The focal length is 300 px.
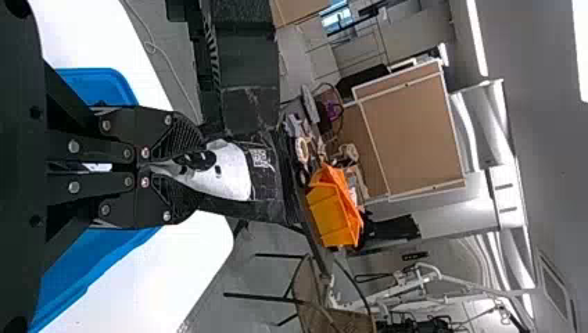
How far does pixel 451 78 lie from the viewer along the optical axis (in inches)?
213.17

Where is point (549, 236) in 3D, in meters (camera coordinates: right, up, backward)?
(3.287, -0.932, -3.895)

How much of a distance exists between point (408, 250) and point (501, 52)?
10.270ft

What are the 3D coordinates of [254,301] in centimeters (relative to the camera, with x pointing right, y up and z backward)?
(-30.7, -95.9, -210.6)

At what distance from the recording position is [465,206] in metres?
4.91

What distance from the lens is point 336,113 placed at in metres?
3.23

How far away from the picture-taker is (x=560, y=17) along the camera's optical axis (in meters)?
2.79

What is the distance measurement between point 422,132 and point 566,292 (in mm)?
2887

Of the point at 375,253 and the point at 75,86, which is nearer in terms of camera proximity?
the point at 75,86

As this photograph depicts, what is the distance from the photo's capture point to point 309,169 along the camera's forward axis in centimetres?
142.7

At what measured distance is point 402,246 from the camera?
4.86m

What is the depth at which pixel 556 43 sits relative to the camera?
2.93m

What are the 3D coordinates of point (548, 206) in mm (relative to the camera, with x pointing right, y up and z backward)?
(3144, -512, -3745)

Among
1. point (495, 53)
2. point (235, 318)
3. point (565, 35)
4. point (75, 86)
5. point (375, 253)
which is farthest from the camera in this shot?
point (375, 253)

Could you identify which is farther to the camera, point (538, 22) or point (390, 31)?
point (390, 31)

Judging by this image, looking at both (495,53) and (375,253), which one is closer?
(495,53)

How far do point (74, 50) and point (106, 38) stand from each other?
8.2 cm

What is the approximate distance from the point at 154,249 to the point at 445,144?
3449 mm

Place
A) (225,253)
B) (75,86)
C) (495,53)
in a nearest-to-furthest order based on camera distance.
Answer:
(75,86)
(225,253)
(495,53)

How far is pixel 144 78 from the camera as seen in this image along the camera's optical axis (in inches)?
23.94

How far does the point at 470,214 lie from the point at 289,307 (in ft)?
11.92

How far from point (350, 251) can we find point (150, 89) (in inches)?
191.70

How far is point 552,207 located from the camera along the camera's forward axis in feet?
12.01
